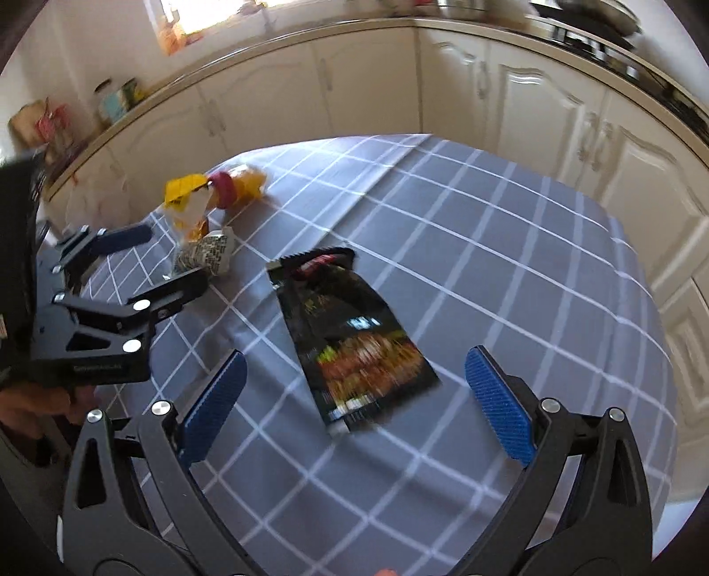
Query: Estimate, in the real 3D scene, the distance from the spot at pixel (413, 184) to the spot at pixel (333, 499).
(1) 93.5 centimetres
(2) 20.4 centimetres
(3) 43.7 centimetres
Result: 2
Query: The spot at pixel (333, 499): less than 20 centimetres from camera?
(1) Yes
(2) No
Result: 1
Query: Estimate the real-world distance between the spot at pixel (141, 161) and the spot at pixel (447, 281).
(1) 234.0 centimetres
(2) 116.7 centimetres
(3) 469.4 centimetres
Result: 2
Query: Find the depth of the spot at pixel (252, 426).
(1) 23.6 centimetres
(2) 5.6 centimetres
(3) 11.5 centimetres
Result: 3
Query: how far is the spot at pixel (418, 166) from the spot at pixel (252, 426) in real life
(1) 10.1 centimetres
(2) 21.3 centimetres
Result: 2
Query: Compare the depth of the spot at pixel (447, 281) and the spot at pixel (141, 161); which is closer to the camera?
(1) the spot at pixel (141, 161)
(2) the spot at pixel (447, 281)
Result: 2
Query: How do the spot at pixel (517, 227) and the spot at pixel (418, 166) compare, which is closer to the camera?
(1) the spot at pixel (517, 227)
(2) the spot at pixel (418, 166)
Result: 1
